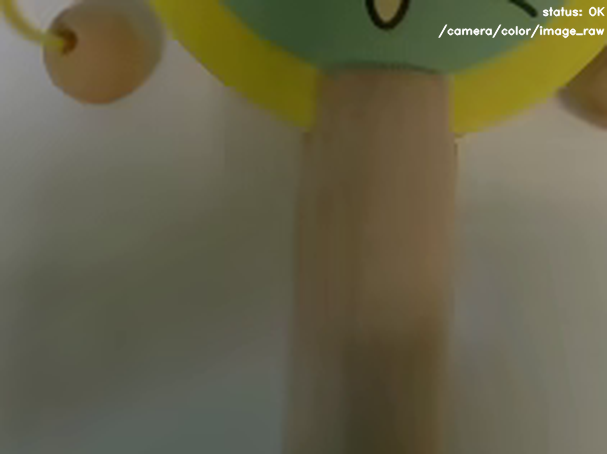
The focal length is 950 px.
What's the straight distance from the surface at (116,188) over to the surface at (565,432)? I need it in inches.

2.4 inches

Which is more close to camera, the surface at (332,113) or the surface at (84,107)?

The surface at (332,113)

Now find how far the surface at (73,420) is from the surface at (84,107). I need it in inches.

1.4 inches

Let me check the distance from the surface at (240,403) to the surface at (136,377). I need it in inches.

0.5 inches

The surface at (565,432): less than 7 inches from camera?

Yes

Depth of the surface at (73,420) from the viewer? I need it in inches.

4.3 inches

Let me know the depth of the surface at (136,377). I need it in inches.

4.4 inches

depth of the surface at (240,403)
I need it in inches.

4.4 inches

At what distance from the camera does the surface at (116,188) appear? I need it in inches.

4.5 inches

